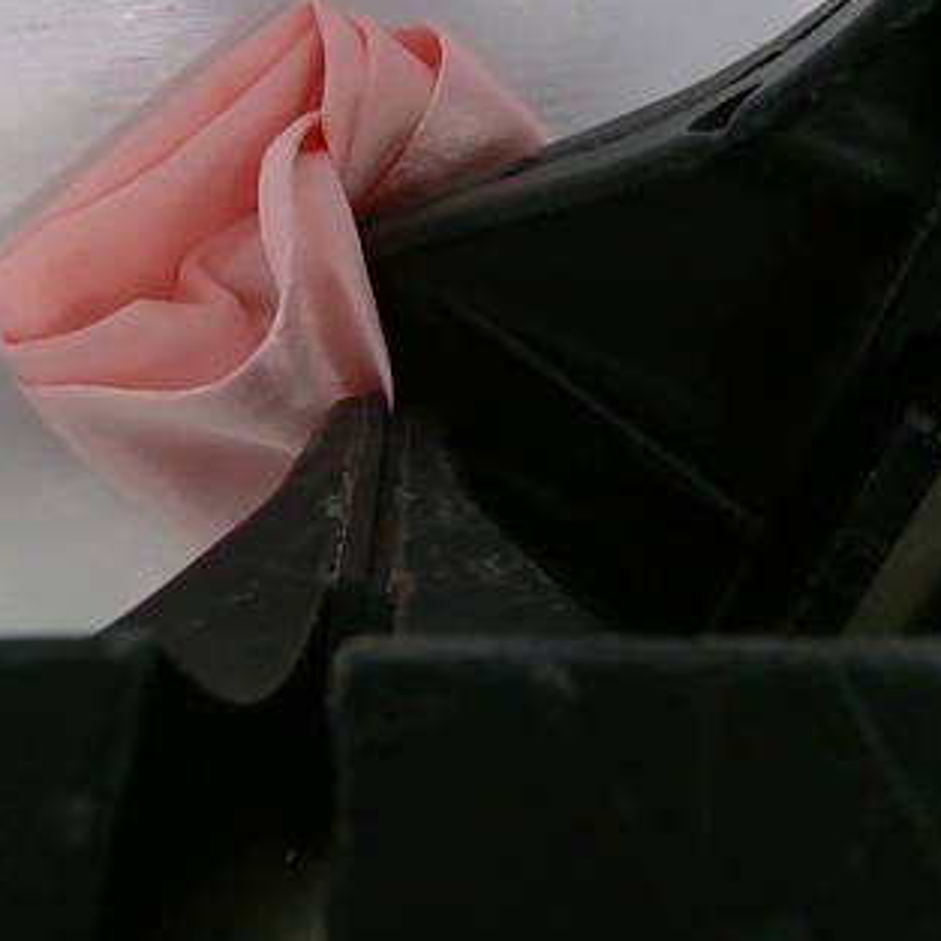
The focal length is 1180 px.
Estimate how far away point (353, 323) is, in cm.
14.5
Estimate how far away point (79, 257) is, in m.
0.155
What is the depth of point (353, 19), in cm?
16.3
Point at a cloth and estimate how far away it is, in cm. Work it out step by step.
Position in the image: (181, 311)
Edges: (61, 434), (481, 70)
Size in the image = sqrt((481 - 61)**2 + (434 - 70)**2) = 556 px
Physical size ~ 7.4 cm
Depth = focal length * physical size / size in the image = 1180 * 7.4 / 556 = 15.7 cm
